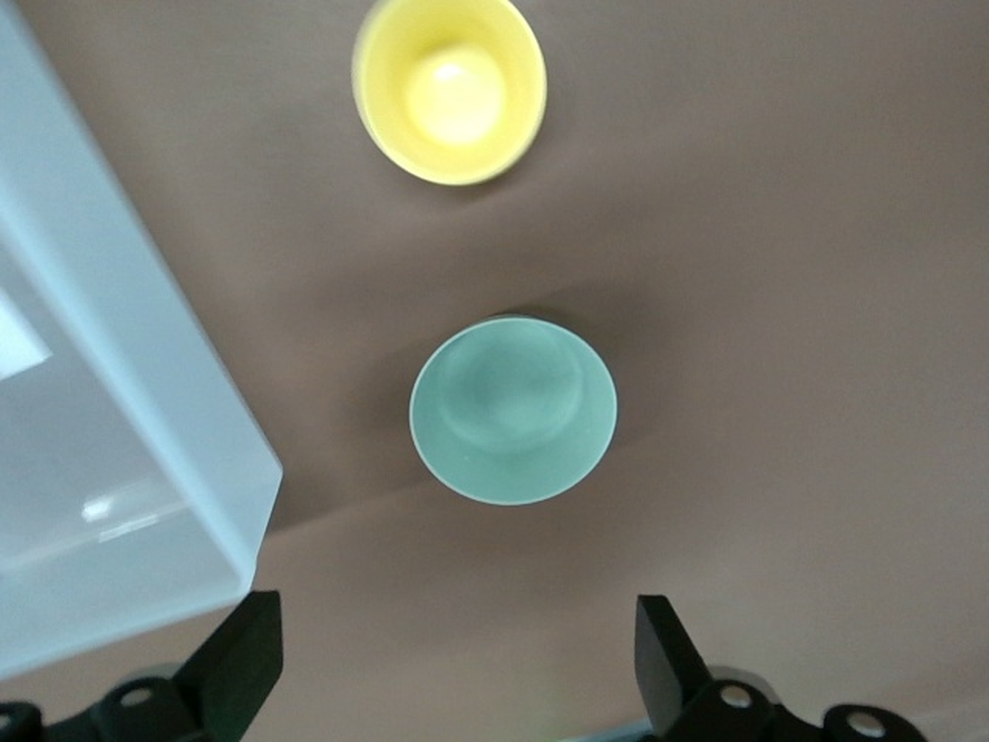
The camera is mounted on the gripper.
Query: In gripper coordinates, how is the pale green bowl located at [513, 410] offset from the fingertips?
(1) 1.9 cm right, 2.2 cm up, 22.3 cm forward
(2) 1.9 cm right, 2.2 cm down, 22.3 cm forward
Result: 1
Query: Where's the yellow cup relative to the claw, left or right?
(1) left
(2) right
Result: 1
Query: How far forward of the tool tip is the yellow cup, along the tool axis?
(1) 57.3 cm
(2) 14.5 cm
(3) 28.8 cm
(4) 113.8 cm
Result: 2
